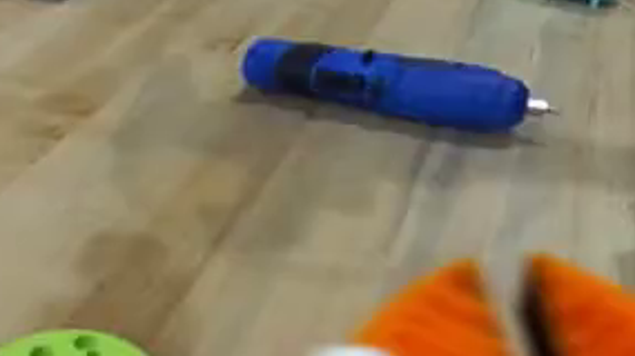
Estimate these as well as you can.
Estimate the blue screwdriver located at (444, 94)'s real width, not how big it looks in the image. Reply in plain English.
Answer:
To fit around the blue screwdriver located at (444, 94), the fingers should spread 4.0 cm.
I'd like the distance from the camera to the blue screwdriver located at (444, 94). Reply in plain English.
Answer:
The blue screwdriver located at (444, 94) sits 55.8 cm from the camera.
